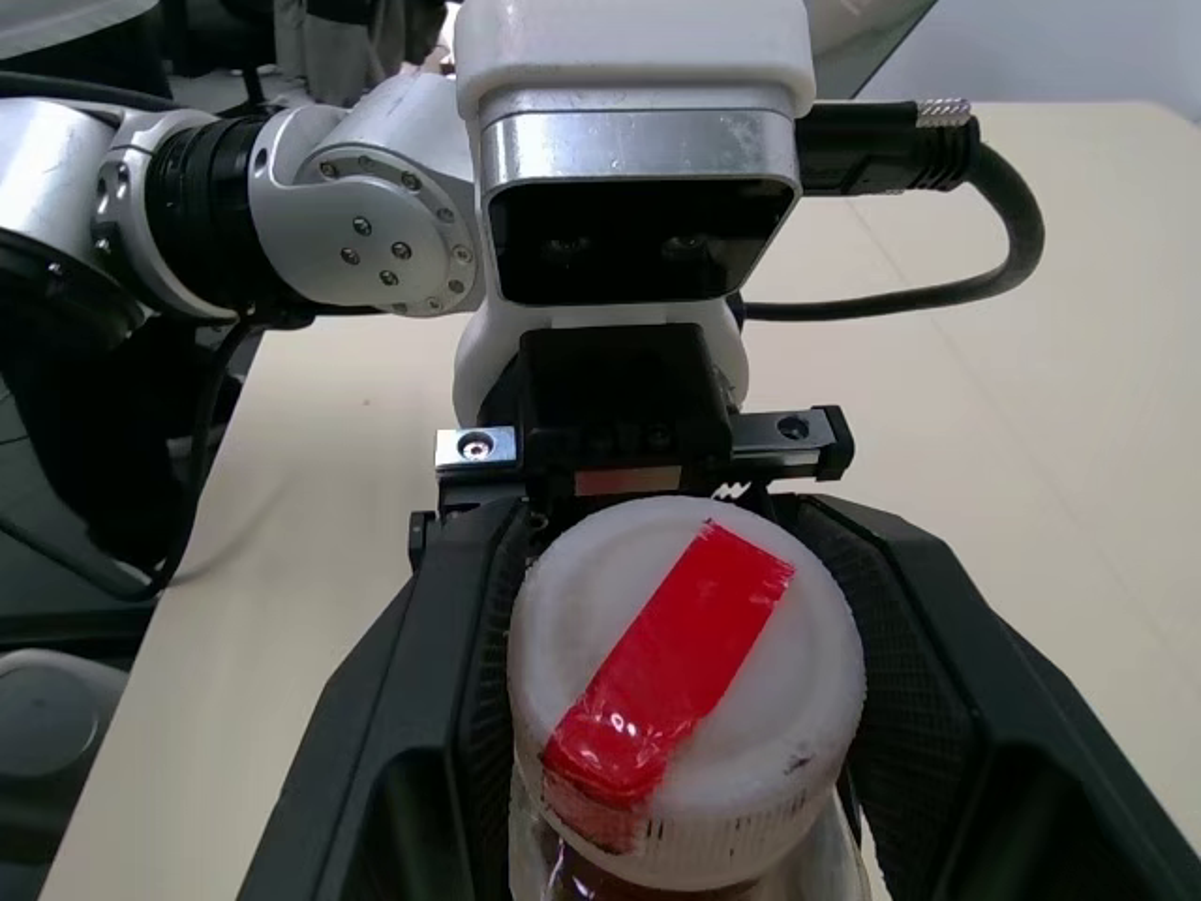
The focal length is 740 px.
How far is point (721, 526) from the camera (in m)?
0.083
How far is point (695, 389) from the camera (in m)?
0.125
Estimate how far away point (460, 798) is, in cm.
6.0
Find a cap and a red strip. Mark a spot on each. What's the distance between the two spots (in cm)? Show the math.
Cap: at (685, 704), depth ≈ 6.8 cm
Red strip: at (668, 665), depth ≈ 7.0 cm
Difference across the image ≈ 0.3 cm
Depth difference = 7.0 - 6.8 = 0.2 cm
Total distance = sqrt(difference across the image^2 + depth difference^2) = sqrt(0.3^2 + 0.2^2) = 0.4 cm
